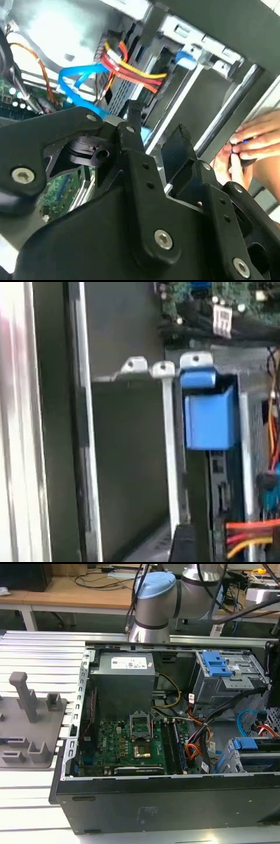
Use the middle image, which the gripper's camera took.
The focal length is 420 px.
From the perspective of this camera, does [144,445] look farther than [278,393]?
Yes

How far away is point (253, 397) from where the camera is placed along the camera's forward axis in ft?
0.755

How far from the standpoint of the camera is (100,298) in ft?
0.862

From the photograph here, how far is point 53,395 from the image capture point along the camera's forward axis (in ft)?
0.741

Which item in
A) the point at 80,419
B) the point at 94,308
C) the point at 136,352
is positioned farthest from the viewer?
the point at 136,352

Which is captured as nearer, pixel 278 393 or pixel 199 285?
pixel 278 393

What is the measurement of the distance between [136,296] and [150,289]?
0.098 ft

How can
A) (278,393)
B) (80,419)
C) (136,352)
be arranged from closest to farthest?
(80,419), (278,393), (136,352)

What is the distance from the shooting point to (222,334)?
27.2 cm

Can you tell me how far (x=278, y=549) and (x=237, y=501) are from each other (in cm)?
6.8

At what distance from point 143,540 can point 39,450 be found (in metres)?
0.185

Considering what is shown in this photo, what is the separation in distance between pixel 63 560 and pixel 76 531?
18 mm

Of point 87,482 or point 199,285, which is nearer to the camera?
point 87,482

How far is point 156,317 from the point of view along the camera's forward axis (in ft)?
1.138

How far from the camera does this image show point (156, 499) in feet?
1.140

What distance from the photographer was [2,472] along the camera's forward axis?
48.4 centimetres

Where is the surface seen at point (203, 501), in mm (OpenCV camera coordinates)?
(33, 41, 220)

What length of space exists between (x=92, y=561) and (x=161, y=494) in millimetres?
130

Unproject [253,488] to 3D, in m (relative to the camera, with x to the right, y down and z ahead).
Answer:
(0.058, 0.035, 0.215)

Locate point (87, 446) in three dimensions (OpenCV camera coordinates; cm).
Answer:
(-2.6, 1.2, 22.8)

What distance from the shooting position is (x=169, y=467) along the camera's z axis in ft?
0.731

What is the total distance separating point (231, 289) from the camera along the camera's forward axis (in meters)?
0.330

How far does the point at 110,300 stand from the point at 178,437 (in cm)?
10.7
